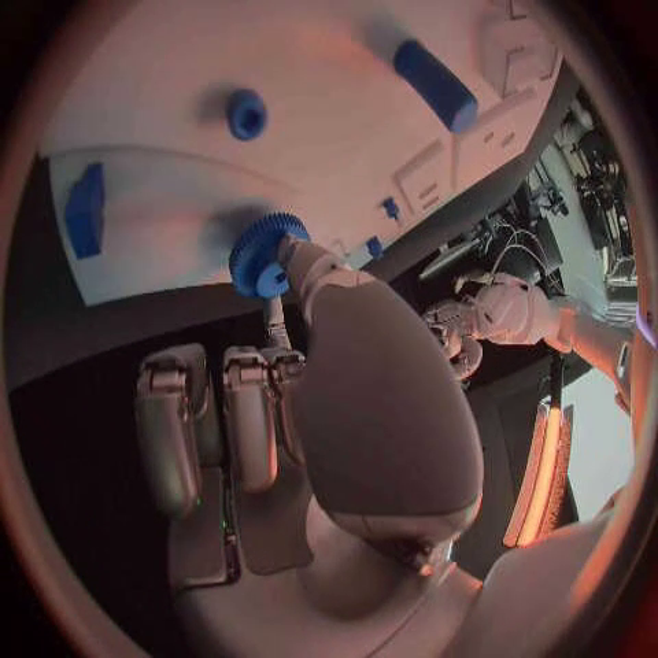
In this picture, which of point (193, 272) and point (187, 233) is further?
point (193, 272)

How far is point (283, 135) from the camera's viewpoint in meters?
0.066

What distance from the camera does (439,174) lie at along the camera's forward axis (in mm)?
145

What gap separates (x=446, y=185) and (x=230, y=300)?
0.979ft

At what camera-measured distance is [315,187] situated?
0.114 m

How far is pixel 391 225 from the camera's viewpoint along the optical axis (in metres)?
0.237

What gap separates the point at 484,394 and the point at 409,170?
2.891 m

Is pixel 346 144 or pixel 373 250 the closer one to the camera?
pixel 346 144

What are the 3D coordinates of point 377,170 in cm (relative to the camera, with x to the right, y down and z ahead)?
(4.2, -10.1, 12.3)

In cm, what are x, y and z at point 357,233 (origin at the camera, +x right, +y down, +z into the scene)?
(4.1, -9.5, 21.7)

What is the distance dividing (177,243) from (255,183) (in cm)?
6.0

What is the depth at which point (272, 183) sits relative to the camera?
0.094 meters

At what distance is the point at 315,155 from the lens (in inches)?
3.42

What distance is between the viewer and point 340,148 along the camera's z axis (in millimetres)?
88

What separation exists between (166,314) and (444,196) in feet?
1.192

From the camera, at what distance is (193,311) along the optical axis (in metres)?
0.188

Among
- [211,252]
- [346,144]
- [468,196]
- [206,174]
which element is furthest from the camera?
[468,196]

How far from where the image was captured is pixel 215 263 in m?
0.135

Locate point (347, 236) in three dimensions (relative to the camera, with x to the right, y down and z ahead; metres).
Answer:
(0.028, -0.089, 0.211)

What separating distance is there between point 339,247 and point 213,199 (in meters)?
0.168

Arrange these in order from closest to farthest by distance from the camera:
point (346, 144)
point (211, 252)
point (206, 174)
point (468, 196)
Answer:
1. point (206, 174)
2. point (346, 144)
3. point (211, 252)
4. point (468, 196)

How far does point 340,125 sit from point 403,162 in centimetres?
8.3

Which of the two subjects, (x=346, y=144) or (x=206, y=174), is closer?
(x=206, y=174)
